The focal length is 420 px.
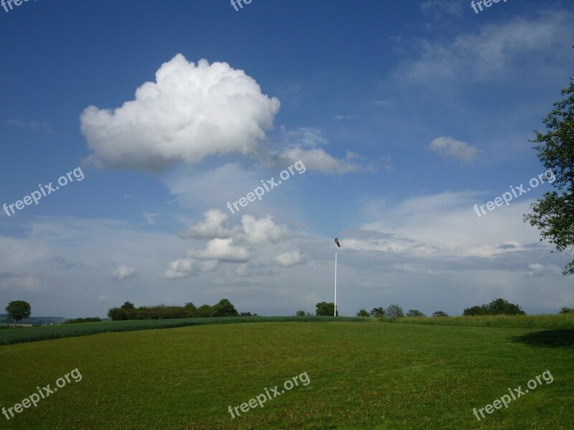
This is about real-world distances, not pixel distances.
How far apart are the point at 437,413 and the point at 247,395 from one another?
9.12 meters

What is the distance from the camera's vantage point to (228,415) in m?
18.0

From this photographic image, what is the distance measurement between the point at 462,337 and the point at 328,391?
29562 millimetres

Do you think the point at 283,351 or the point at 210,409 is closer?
the point at 210,409

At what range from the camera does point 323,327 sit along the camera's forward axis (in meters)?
73.8

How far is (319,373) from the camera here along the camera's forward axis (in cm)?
2573

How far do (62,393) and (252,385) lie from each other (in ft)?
34.7

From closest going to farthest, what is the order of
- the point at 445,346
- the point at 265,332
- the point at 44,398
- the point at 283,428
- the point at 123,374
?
1. the point at 283,428
2. the point at 44,398
3. the point at 123,374
4. the point at 445,346
5. the point at 265,332

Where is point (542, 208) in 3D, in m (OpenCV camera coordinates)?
(20.24, -0.48, 33.22)

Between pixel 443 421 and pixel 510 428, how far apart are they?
2281 mm

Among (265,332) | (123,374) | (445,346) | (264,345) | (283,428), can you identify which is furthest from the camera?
(265,332)

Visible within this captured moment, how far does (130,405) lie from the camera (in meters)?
19.9

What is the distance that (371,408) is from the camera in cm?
1770

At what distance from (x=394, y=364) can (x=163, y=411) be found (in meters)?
15.1

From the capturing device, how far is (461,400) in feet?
60.3

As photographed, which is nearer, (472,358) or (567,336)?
(472,358)

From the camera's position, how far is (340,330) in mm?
63969

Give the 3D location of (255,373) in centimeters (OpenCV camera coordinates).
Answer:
(-198, 1003, 2655)

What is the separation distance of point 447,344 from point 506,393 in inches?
744

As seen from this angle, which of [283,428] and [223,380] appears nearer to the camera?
[283,428]

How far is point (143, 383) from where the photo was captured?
24875 millimetres

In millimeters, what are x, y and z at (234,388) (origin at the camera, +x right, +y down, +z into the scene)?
(-2857, 9386, 22672)

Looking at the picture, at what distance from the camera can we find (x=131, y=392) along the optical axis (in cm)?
2261
